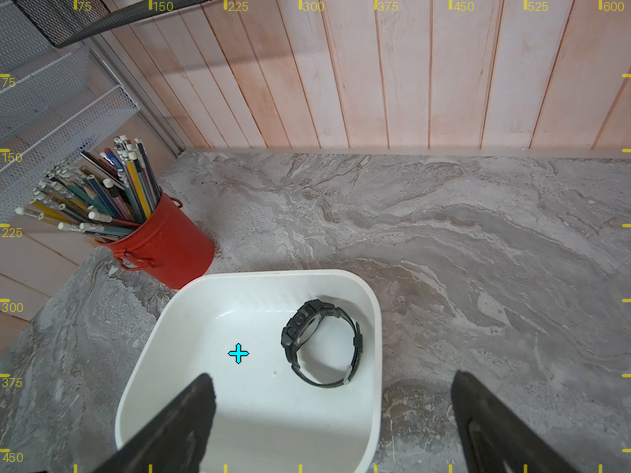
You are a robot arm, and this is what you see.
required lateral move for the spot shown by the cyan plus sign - left
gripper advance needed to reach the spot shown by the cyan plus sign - 0.17 m
